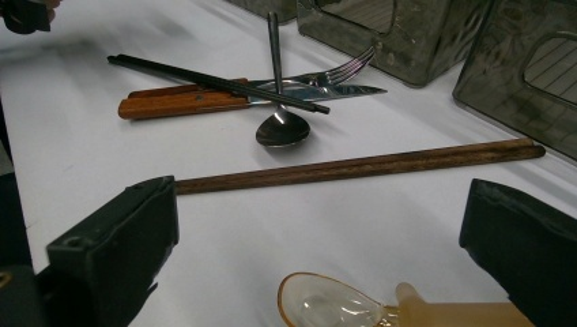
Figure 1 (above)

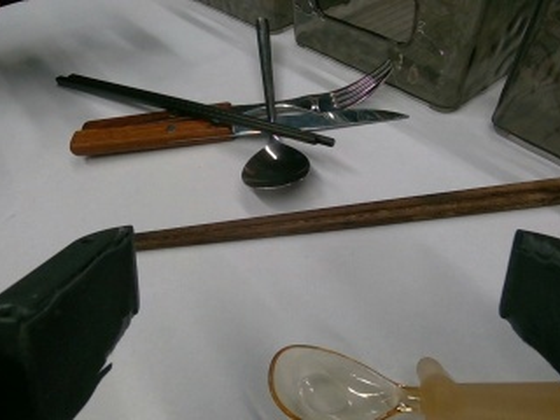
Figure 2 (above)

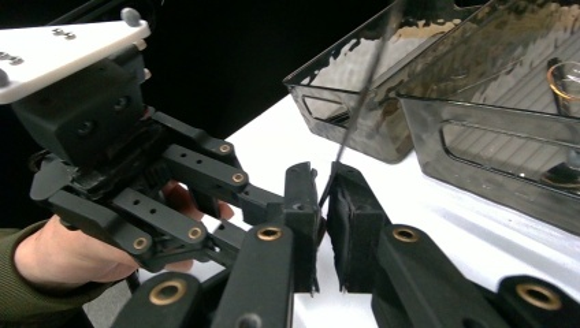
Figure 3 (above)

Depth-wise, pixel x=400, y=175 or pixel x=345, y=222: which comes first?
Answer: pixel x=345, y=222
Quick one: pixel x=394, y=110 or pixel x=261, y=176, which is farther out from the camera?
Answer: pixel x=261, y=176
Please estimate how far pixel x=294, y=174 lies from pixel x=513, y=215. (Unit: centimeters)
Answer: roughly 16.5 centimetres
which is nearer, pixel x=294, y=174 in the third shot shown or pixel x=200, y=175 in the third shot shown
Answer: pixel x=294, y=174 in the third shot shown
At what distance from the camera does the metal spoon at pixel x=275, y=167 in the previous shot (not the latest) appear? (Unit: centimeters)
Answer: roughly 19.3 centimetres
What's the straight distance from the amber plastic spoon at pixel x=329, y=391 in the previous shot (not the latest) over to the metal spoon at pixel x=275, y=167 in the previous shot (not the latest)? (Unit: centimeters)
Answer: roughly 10.7 centimetres
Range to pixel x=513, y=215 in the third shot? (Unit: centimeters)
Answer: roughly 18.3 centimetres
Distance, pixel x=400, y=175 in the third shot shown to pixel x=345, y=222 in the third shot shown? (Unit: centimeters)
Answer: roughly 19.4 centimetres
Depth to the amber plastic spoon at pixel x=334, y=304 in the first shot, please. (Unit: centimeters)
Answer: roughly 12.9 centimetres
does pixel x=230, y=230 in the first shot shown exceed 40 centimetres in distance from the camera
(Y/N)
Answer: N
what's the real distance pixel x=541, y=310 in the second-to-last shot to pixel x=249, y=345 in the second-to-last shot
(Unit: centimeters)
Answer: roughly 10.1 centimetres
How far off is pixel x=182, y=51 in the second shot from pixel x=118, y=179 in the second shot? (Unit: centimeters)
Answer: roughly 15.8 centimetres
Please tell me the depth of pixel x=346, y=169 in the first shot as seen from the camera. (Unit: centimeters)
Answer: roughly 17.6 centimetres
